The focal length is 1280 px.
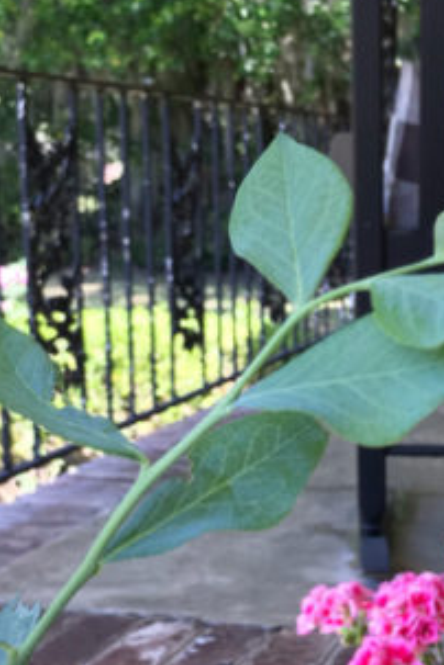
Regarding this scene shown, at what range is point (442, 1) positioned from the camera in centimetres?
182

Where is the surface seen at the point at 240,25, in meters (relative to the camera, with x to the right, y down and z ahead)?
(0.16, -2.62, 11.01)

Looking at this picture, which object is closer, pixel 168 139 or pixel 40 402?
pixel 40 402

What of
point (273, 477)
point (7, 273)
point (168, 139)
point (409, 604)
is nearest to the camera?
point (273, 477)

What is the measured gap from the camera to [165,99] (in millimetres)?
3414

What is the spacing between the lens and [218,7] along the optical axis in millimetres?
11754

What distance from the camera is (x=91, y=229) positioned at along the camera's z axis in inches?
432

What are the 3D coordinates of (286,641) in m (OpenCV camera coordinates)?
(0.09, 0.41, 1.67)

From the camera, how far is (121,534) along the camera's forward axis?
0.32 m

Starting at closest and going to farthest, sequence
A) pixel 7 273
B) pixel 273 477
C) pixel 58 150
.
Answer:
pixel 273 477 < pixel 58 150 < pixel 7 273

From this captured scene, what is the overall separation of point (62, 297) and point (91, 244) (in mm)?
7817

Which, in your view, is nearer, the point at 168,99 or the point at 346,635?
the point at 346,635

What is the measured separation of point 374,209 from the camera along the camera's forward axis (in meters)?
1.88

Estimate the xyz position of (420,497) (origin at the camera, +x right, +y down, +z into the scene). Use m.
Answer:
(0.38, 0.31, 2.39)

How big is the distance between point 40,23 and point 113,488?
10161 millimetres

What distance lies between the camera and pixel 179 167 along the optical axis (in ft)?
12.7

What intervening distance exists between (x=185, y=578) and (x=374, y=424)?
176 cm

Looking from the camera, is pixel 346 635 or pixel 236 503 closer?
pixel 236 503

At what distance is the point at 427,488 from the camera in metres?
2.46

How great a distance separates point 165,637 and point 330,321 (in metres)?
4.72

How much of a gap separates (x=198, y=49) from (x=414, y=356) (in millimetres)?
12542

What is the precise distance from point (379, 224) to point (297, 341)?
3.07m

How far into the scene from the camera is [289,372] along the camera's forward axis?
0.29 meters
